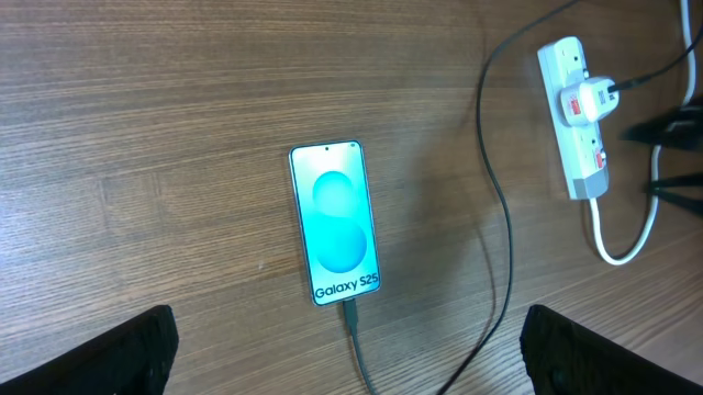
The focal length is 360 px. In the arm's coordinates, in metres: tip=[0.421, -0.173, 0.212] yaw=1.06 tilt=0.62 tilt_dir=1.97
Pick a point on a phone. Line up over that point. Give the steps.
Phone: pixel (327, 169)
Where the gripper would land: (243, 242)
Error right in the picture ≈ 0.071 m
Error up in the picture ≈ 0.065 m
Picture right, in the arm's axes = (cos(yaw), sin(yaw)) = (cos(1.06), sin(1.06)) = (0.489, 0.872)
Picture up, in the arm's axes = (-sin(yaw), cos(yaw)) = (-0.872, 0.489)
Move = error right × picture right + error up × picture up = 0.071 × (0.489, 0.872) + 0.065 × (-0.872, 0.489) = (-0.022, 0.094) m
Goal = tip + move = (0.421, -0.173) + (-0.022, 0.094) = (0.399, -0.079) m
Distance to move = √((-0.022)² + 0.094²) = 0.097 m
Lined up before moving (within 0.02 m)? 0.097 ≥ 0.02, so no
